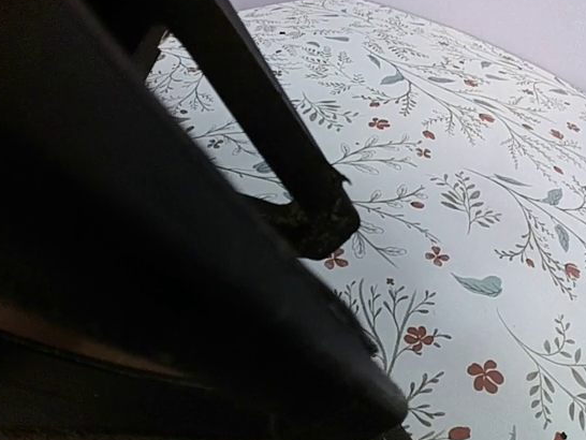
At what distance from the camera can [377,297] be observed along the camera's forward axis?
16.5 centimetres

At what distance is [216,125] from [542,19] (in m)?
0.445

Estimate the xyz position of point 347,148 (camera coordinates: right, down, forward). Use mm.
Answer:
(37, -49, 247)

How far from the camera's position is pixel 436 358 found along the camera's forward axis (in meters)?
0.142

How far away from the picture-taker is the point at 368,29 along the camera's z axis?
0.448 meters

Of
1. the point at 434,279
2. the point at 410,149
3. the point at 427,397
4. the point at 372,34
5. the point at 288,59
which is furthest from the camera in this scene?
the point at 372,34

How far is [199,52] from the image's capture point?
0.204 feet

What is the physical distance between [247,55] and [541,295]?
184mm

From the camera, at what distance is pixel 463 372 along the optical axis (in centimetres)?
13.6

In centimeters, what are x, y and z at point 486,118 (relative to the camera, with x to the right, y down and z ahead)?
(17.0, -8.9, 28.2)

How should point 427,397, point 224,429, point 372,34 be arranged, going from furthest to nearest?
point 372,34 > point 427,397 > point 224,429

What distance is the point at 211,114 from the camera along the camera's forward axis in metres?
0.286

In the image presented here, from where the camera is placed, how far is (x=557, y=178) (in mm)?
226

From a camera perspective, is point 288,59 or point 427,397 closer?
point 427,397

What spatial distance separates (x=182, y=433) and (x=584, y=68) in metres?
0.542

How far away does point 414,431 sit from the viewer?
121mm

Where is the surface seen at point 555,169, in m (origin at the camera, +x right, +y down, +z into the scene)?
(0.205, -0.040, 0.234)

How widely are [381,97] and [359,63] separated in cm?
8.0

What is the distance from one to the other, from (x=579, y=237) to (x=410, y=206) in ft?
0.389

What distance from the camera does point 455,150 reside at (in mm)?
247

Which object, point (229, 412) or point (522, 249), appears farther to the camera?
point (522, 249)

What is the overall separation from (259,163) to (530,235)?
17.8 cm

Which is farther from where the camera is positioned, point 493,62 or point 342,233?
point 493,62
